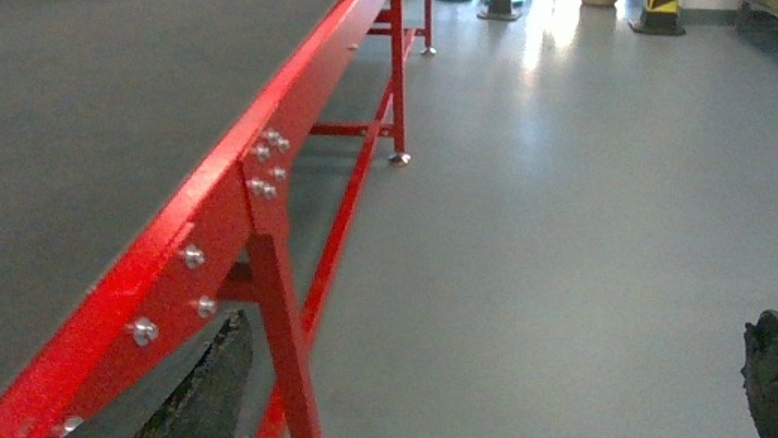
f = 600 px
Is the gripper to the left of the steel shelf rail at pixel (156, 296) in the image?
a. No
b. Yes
a.
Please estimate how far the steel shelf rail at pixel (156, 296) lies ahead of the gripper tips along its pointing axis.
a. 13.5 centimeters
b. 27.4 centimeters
b.
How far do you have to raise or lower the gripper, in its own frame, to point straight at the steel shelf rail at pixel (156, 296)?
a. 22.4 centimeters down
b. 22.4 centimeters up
a.
